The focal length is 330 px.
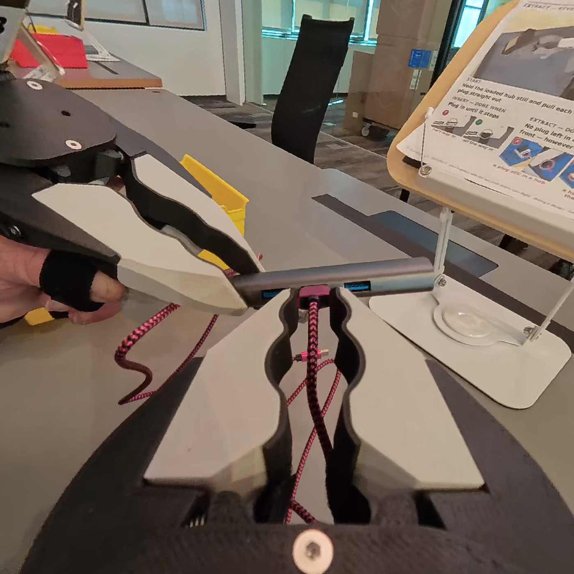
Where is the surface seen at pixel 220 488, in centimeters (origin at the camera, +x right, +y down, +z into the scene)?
(-1.3, 3.9, 6.0)

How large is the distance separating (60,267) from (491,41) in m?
0.463

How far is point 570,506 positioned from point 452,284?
1.028 ft

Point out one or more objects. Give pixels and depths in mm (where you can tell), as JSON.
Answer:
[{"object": "pink USB plug", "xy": [313, 292], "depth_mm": 142}, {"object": "blue port", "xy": [357, 285]}]

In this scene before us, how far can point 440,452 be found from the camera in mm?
63

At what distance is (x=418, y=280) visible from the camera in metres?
0.150

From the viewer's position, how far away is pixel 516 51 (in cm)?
35.4

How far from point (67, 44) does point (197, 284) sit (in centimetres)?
217.3

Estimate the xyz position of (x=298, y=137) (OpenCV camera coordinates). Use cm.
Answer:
(5.0, -54.2, 131.7)

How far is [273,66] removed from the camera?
17.280 ft

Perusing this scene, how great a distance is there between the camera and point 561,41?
1.089 feet

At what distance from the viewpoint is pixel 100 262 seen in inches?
5.74

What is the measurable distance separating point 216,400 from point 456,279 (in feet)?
1.714

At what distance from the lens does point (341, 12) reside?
5.312 metres

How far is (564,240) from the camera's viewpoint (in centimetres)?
26.5
